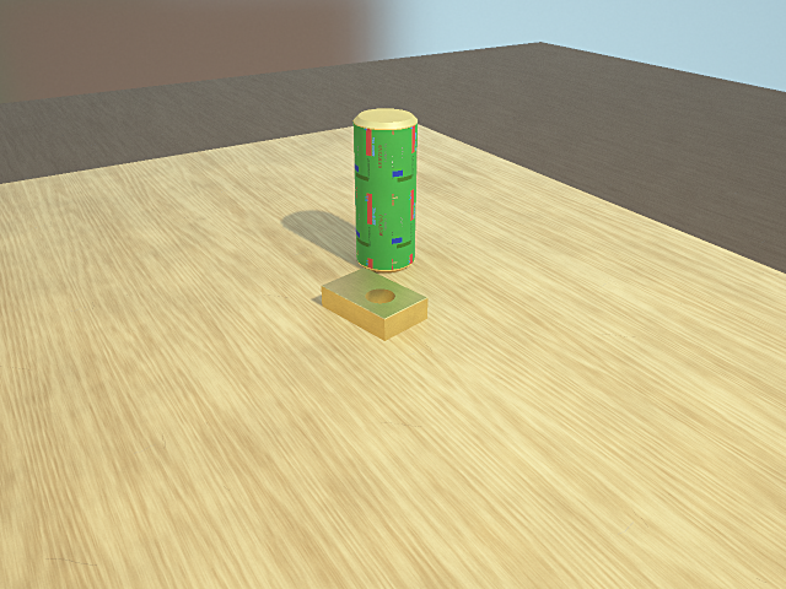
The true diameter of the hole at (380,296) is 0.023 m.
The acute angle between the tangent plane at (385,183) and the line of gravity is 0°.
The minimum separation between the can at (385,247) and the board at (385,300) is 0.026 m.
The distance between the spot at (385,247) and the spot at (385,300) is 0.064 m.
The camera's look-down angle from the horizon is 29°.
